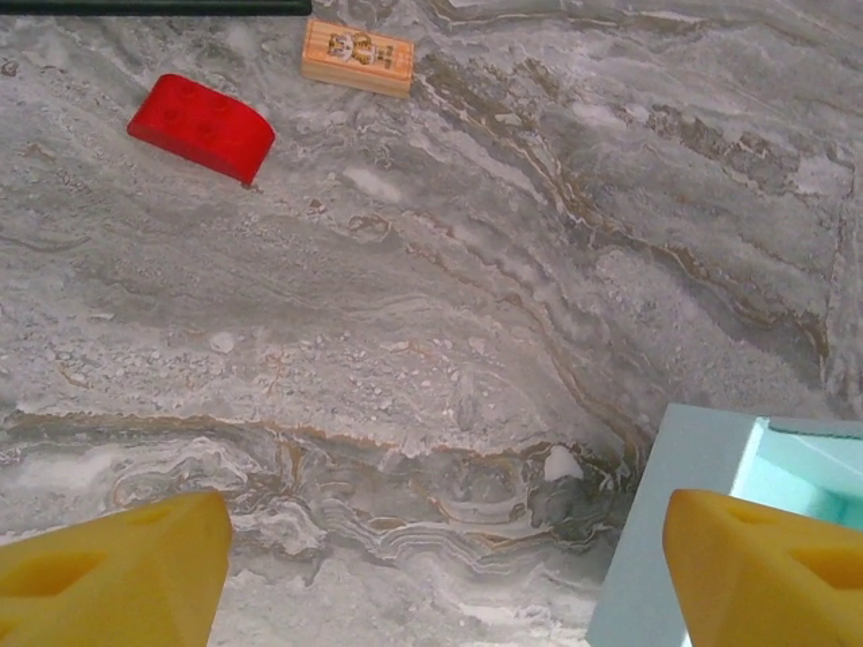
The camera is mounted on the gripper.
If the red block seen at (200, 124) is nudged a bit to the left in the camera view, does the horizontal gap between it and the small wooden tile seen at (358, 57) shrink?
no
Which way should the box seen at (681, 460) be pushed to move it toward the middle of the photo, left or right?
left
If the camera pans left, will the red block seen at (200, 124) drift toward the middle of the frame?
yes
